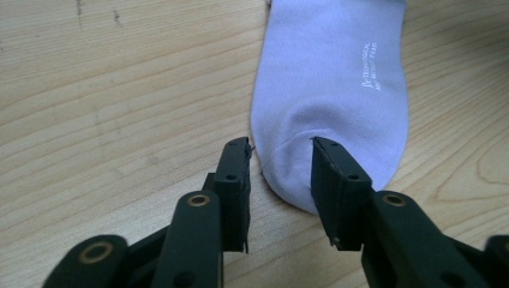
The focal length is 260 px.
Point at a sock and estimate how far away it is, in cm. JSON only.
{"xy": [336, 72], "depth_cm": 13.8}
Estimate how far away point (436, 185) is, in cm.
12.4
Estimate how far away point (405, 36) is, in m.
0.17
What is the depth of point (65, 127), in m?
0.13
